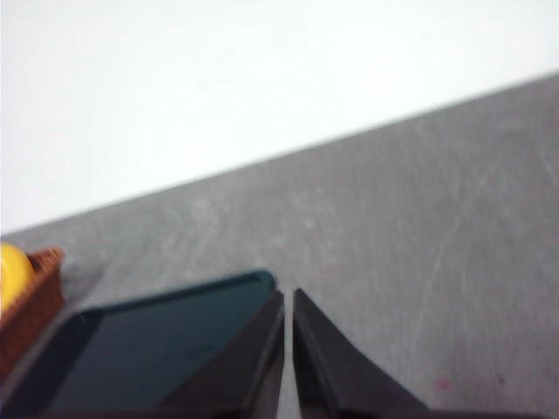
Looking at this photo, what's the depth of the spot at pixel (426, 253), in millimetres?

386 mm

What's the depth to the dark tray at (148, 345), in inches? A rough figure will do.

16 in

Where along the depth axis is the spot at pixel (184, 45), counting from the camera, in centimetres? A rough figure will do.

66 cm

